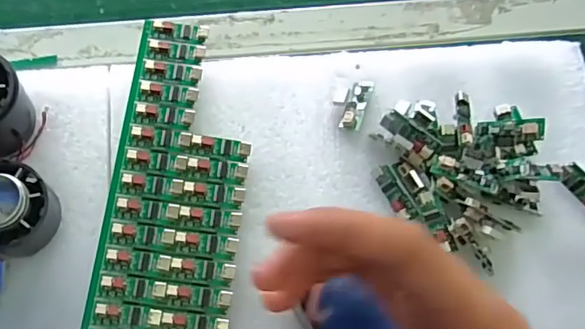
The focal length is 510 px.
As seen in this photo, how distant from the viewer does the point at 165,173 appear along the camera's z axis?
12.26 inches

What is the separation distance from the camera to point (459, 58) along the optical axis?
38.4 centimetres

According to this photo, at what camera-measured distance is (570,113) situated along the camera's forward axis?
383mm

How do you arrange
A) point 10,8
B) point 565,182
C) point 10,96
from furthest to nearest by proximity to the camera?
point 10,8 > point 565,182 > point 10,96

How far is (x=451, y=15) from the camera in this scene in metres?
0.44

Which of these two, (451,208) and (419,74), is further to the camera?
(419,74)

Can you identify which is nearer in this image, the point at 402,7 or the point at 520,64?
the point at 520,64

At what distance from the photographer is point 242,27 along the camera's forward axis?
0.41 meters

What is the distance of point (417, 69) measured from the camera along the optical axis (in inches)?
14.91

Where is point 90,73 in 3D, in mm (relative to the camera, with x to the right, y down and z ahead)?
(-140, -63, 342)

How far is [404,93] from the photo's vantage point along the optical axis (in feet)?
1.21

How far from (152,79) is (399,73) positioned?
17.0 cm

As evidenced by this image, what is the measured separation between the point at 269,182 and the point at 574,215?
0.638 feet

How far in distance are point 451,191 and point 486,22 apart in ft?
0.56

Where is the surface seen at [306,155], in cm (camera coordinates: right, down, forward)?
(0.7, -0.6, 34.2)

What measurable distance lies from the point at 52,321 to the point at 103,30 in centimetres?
22.8

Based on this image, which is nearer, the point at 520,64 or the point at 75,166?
the point at 75,166

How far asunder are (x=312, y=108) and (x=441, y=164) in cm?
9.0

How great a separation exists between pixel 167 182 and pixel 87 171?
0.06 metres

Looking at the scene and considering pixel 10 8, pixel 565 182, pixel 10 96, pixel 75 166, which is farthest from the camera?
pixel 10 8

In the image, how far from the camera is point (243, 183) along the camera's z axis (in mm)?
318

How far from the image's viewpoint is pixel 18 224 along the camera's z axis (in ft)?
0.87

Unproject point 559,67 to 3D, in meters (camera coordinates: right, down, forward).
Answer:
(0.182, -0.065, 0.392)
